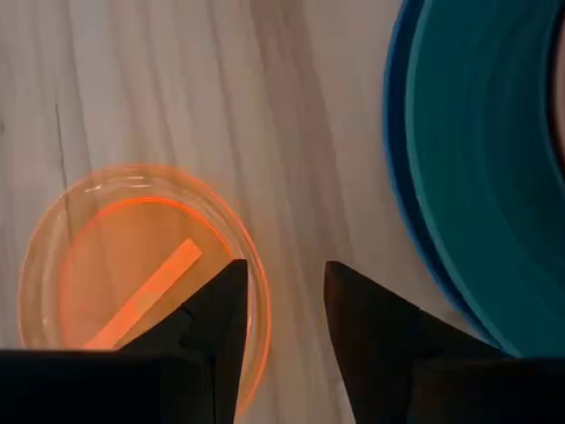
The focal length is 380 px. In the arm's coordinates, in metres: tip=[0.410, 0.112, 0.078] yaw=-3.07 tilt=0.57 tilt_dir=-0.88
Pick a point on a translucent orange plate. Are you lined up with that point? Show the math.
Translucent orange plate: at (139, 234)
Where the gripper would land: (339, 272)
Error right in the picture ≈ -0.113 m
Error up in the picture ≈ 0.021 m
Picture right, in the arm's axes = (cos(yaw), sin(yaw)) = (cos(-3.07), sin(-3.07)) = (-0.997, -0.072)
Picture up, in the arm's axes = (-sin(yaw), cos(yaw)) = (0.072, -0.997)
Move = error right × picture right + error up × picture up = -0.113 × (-0.997, -0.072) + 0.021 × (0.072, -0.997) = (0.114, -0.013) m
Goal = tip + move = (0.410, 0.112) + (0.114, -0.013) = (0.524, 0.099) m
Distance to move = √(0.114² + (-0.013)²) = 0.115 m
Lined up (within 0.02 m)? 0.115 ≥ 0.02, so no
